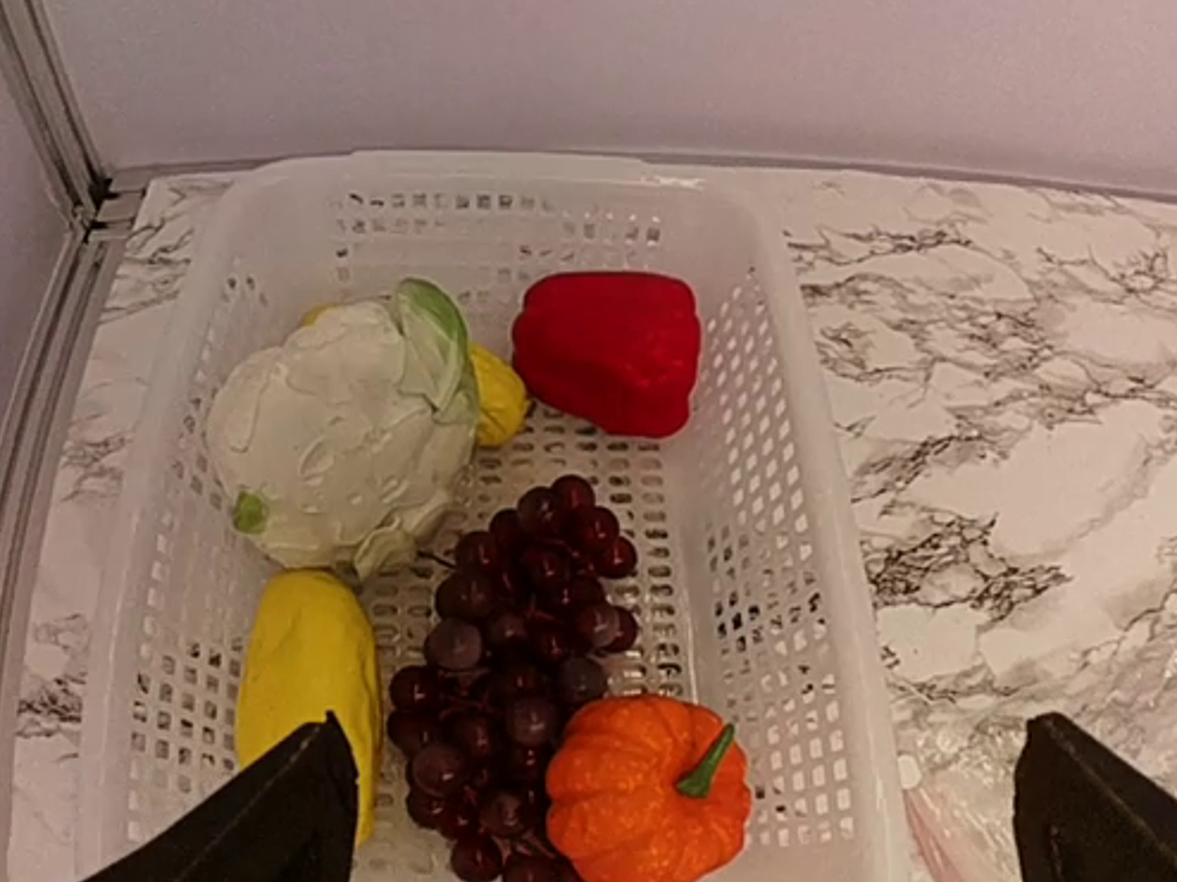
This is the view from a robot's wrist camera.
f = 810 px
In comparison with the red pepper near (608, 349), is the white slotted basket near (816, 556) positioned left or right in the photo? Return JSON.
Answer: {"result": "right"}
Assuming the red pepper near (608, 349) stays put, should the orange pumpkin near (644, 794) be carried down or up in the picture to reach it? Return JSON.
Answer: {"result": "up"}
If the robot picked up the red pepper near (608, 349) and set it down at the orange pumpkin near (644, 794), would the object move farther from the camera or closer to the camera? Return JSON.
Answer: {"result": "closer"}
On the image's horizontal axis, does the white slotted basket near (816, 556) fall left or right of the pale cauliflower near (341, 430)? Return JSON.
Answer: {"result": "right"}
